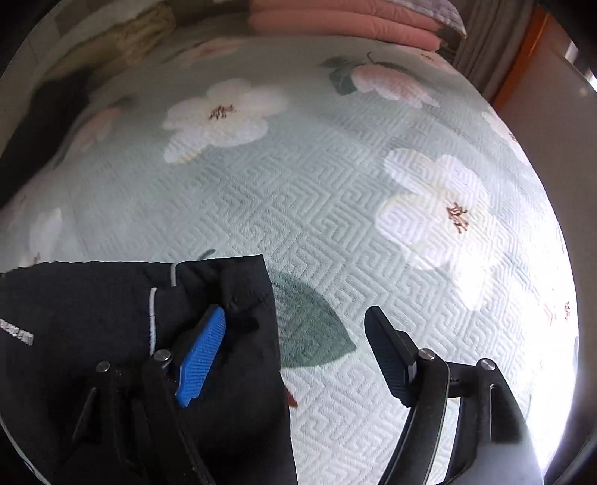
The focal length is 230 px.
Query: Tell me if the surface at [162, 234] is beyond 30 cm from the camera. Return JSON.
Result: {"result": false}
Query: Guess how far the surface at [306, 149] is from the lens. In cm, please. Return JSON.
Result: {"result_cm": 23.9}
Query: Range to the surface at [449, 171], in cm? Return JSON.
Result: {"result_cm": 23.8}
